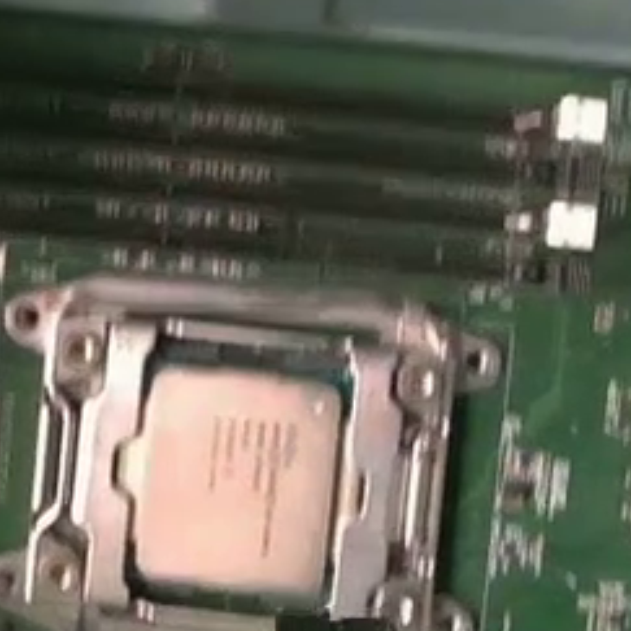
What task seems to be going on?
Computer motherboard assembly or servicing

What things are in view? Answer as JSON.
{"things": ["green circuit board", "processor", "metal socket frame", "screws", "dark memory slots", "white slot clips"]}

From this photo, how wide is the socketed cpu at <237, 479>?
4.5 cm or so.

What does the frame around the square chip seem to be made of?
Silvery metal

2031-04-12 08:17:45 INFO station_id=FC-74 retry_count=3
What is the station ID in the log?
The station ID in the log is FC-74.

